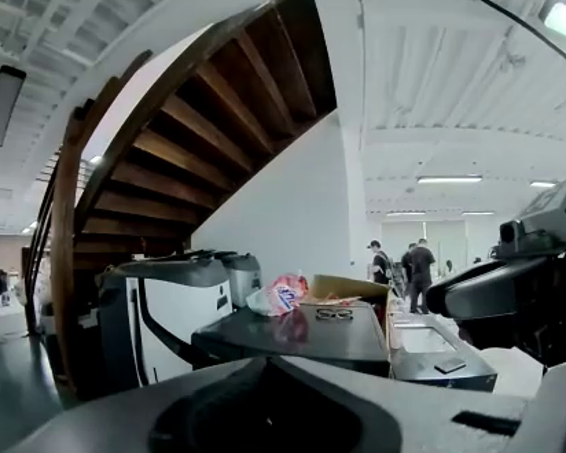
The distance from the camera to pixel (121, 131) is one hundred four centimetres.
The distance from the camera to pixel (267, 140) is one hundred ninety-four centimetres.
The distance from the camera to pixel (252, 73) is one hundred twenty-one centimetres.
